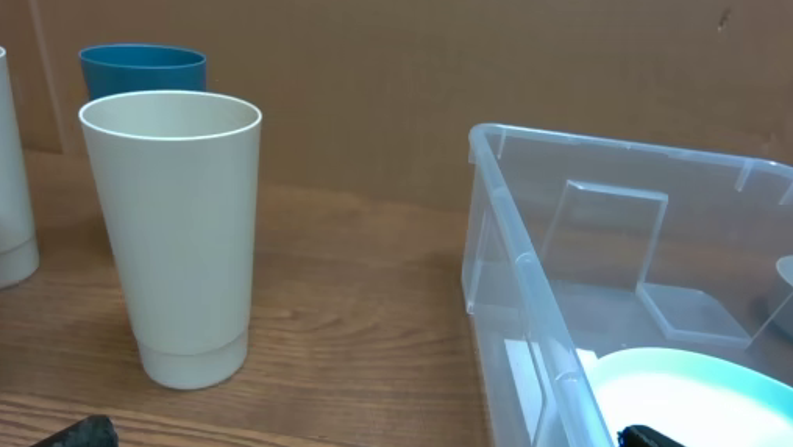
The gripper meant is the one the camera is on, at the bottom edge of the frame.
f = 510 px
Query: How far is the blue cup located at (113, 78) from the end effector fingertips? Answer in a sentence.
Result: The fingertips are 0.346 meters from the blue cup located at (113, 78).
